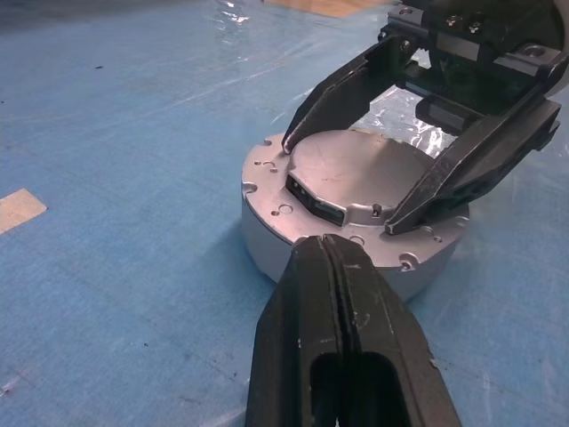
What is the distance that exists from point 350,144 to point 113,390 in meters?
0.128

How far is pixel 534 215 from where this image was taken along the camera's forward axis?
0.206m

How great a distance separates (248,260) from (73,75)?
27.0 cm

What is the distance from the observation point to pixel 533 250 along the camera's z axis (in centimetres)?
18.2

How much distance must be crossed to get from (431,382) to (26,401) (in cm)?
11.9

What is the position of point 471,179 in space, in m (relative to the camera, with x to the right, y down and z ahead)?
(0.061, -0.013, 0.114)

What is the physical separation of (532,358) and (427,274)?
5.7cm

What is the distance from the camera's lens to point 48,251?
15.4 centimetres

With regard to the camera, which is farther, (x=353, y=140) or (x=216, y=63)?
(x=216, y=63)

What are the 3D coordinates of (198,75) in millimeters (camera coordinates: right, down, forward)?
(-81, -135, 328)

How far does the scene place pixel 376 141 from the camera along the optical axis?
0.157 meters

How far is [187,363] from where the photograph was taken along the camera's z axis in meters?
0.121

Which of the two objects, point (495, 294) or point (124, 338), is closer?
point (124, 338)

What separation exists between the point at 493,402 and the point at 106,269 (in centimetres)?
15.6

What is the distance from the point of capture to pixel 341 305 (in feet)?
0.224

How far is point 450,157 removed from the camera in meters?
0.117

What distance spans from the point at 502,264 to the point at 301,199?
112 mm

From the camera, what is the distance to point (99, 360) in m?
0.119

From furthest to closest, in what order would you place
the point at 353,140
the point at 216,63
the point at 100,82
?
the point at 216,63
the point at 100,82
the point at 353,140

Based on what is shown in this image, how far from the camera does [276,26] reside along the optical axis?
0.500 metres

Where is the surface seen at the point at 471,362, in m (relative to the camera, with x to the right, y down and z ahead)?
(0.070, 0.054, 0.131)

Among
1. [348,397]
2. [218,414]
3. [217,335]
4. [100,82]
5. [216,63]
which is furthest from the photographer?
[216,63]

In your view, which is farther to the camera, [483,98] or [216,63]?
[216,63]
